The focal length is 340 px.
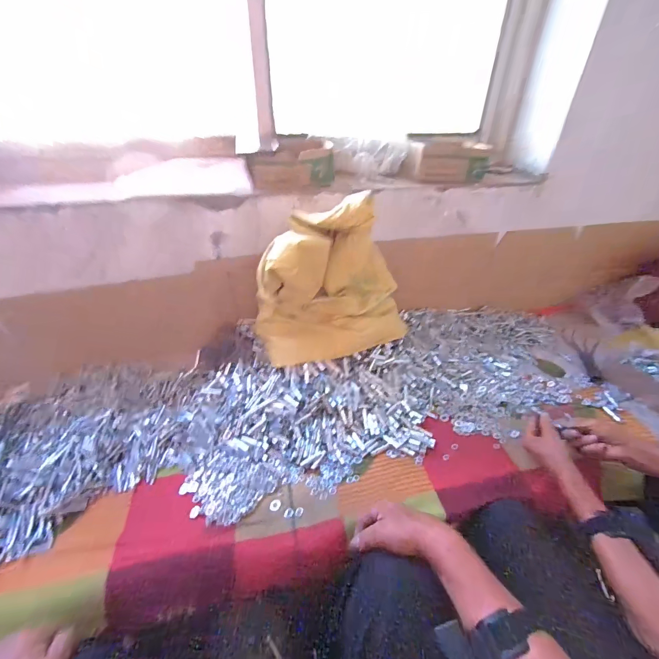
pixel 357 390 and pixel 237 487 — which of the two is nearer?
pixel 237 487

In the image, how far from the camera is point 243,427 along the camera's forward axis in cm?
67.6

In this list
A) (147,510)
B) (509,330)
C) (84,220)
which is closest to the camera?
(147,510)

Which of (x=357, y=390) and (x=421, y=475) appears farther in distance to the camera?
(x=357, y=390)

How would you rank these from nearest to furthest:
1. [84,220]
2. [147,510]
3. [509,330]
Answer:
[147,510], [84,220], [509,330]

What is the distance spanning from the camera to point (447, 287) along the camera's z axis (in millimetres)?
1096

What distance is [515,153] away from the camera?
96.6cm

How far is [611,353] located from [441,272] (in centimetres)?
49.6

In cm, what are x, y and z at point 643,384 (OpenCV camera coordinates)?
(75.3, 13.3, 81.2)

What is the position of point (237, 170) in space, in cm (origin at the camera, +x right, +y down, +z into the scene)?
(-20.9, -36.0, 76.9)

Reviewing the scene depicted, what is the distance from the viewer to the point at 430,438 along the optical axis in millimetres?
700

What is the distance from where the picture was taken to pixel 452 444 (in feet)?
2.295

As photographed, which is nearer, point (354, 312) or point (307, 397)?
point (307, 397)

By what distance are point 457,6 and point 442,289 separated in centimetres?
72.3

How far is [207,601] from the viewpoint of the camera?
0.481 metres

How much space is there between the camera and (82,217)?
2.122ft

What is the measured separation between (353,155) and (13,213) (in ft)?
2.279

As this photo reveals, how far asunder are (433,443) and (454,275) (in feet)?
1.894

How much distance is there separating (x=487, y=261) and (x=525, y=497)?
0.646m

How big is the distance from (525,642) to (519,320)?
86.8 cm

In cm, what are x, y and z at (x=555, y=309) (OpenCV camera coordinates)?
(76.8, -6.7, 115.0)

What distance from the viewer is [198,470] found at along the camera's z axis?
627 millimetres

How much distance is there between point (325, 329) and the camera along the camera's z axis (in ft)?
2.544
